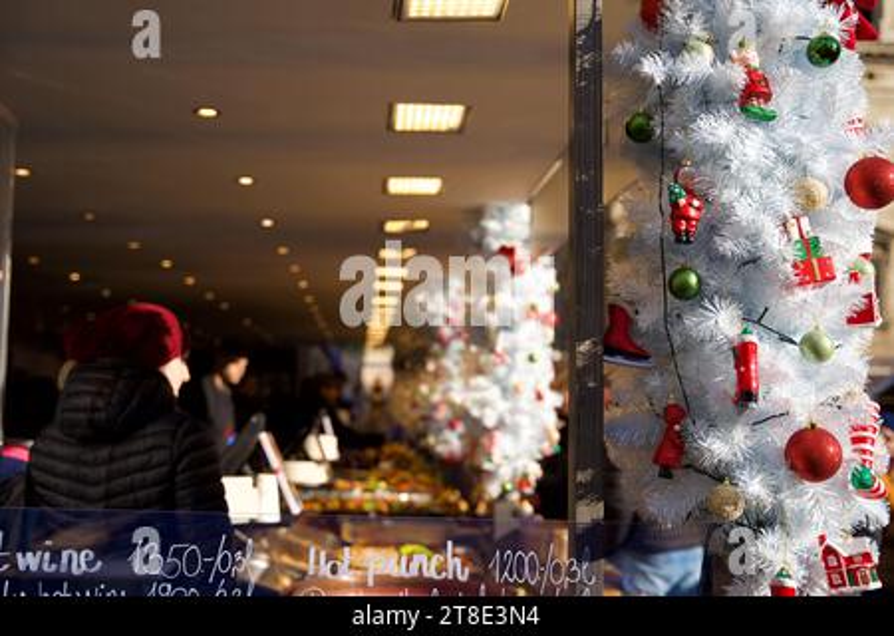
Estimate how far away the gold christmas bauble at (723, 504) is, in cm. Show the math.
Opposite edges: (706, 502), (745, 502)
Actual size ~ 8.7 cm
Size in the image = 745 - 706 = 39 px
Focal length ~ 1350 px
Distance from the camera = focal length * actual size / size in the image = 1350 * 8.7 / 39 = 301.2 cm
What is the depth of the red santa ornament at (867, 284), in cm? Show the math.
Opposite edges: (865, 253), (864, 326)
Actual size ~ 17.2 cm
Size in the image = sqrt((865 - 864)**2 + (326 - 253)**2) = 73 px
Distance from the camera = focal length * actual size / size in the image = 1350 * 17.2 / 73 = 318.1 cm
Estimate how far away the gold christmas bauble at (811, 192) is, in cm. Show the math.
Opposite edges: (808, 177), (808, 212)
Actual size ~ 8.0 cm
Size in the image = 212 - 177 = 35 px
Distance from the camera = focal length * actual size / size in the image = 1350 * 8.0 / 35 = 308.6 cm
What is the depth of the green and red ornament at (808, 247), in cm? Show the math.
Opposite edges: (802, 216), (816, 286)
Actual size ~ 16.2 cm
Size in the image = sqrt((816 - 802)**2 + (286 - 216)**2) = 71 px
Distance from the camera = focal length * actual size / size in the image = 1350 * 16.2 / 71 = 308.0 cm
